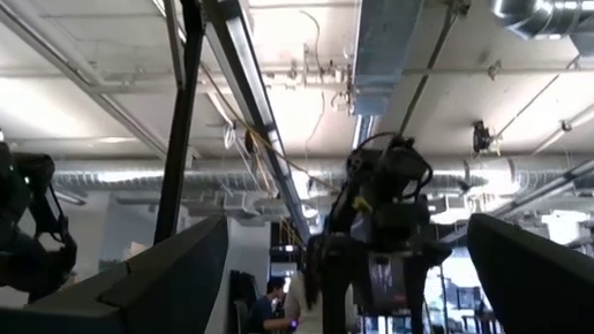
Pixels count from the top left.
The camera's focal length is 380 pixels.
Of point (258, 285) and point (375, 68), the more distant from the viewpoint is point (258, 285).
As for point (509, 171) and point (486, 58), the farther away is point (509, 171).
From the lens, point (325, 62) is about 2.68 m away.
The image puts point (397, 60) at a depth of 2.11 m.
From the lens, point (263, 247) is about 5.11 m away.
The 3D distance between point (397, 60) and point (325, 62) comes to 0.69 m.
